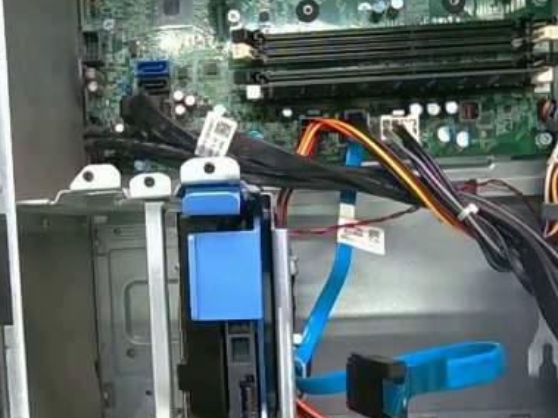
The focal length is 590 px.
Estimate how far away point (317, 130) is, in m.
0.277
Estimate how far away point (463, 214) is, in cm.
24.8
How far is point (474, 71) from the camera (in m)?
0.290
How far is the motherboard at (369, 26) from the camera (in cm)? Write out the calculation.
Physical size ≈ 23.9 cm
Edges: (83, 26), (555, 26)
Apparent size = 555 − 83 = 472 px
Distance from the camera = focal length × physical size / apparent size = 590 × 23.9 / 472 = 29.9 cm
